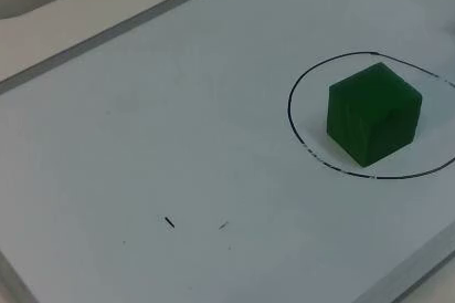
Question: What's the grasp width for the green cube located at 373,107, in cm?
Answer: 7 centimetres.

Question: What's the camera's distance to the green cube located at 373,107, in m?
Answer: 0.49 metres.

